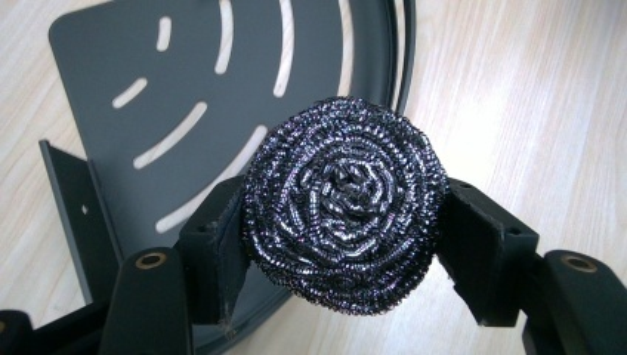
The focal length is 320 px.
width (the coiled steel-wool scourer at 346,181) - 5.3 centimetres
